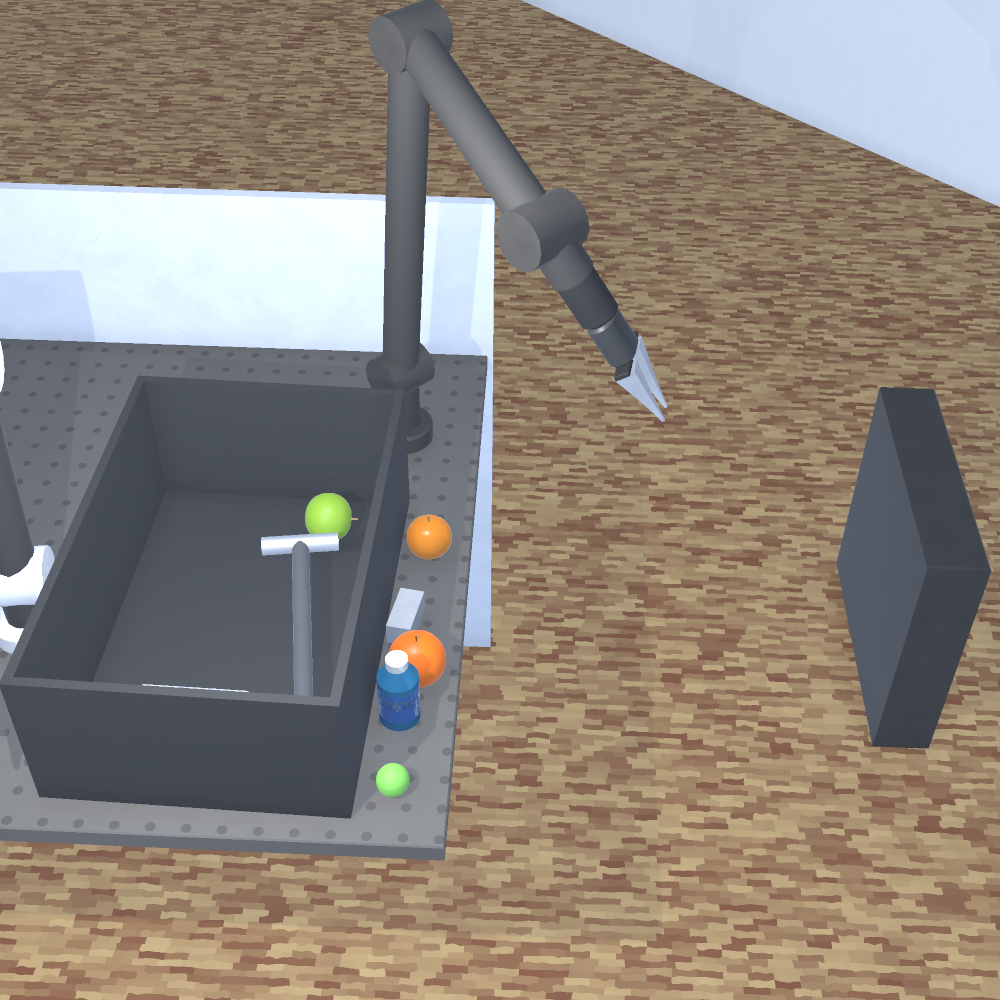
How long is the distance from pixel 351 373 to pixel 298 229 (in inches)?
10.59

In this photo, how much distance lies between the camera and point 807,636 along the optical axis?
3.014 metres

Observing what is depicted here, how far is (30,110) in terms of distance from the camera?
483.7 centimetres

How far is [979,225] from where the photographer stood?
432.2cm

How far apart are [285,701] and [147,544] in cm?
60.3

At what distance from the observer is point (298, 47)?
17.223 ft

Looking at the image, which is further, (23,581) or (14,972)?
(14,972)

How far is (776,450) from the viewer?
3488 millimetres

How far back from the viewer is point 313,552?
6.806 ft

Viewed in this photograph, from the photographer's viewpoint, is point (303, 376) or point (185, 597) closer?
point (185, 597)

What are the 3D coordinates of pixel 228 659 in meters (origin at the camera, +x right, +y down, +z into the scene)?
(-0.379, 0.223, 1.914)

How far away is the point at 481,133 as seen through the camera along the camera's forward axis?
1.661m

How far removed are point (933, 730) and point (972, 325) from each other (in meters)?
1.586

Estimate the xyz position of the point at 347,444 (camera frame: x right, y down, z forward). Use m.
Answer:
(-0.232, -0.084, 2.083)

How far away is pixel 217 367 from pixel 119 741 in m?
0.935

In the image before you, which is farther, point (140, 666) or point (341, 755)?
point (140, 666)

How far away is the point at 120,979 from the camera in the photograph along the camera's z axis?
94.31 inches
